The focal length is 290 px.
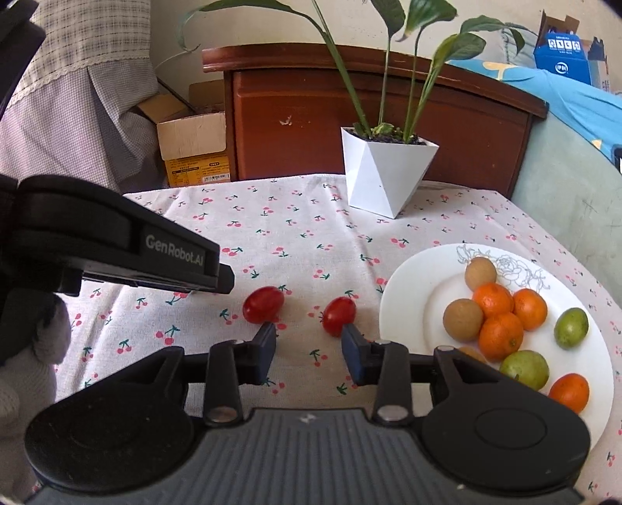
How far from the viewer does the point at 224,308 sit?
19.1cm

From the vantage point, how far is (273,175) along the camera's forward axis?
1.186 ft

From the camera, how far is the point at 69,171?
33.3 centimetres

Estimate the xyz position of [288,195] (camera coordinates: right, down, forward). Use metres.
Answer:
(-0.022, -0.078, 0.340)

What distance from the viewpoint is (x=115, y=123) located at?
1.120ft

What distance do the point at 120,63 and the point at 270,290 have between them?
482 millimetres

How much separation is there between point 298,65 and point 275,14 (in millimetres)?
462

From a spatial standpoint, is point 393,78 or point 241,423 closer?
point 241,423

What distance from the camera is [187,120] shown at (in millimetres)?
412

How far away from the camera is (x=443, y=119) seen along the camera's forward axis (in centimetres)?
32.2

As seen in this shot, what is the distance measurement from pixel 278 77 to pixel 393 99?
0.14 m

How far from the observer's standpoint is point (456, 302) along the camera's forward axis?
16.5 centimetres

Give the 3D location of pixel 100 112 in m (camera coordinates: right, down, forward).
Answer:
(-0.321, -0.231, 0.320)

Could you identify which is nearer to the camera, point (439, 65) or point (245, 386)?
point (245, 386)

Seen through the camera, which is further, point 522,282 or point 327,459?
point 522,282

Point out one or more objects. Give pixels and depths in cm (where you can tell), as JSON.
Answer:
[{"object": "white faceted plant pot", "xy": [389, 171], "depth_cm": 26.9}, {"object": "brown wooden cabinet", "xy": [389, 117]}, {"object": "white plate", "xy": [408, 288], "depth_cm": 19.5}]

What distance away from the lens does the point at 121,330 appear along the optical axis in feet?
0.54

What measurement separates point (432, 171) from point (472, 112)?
11.0cm
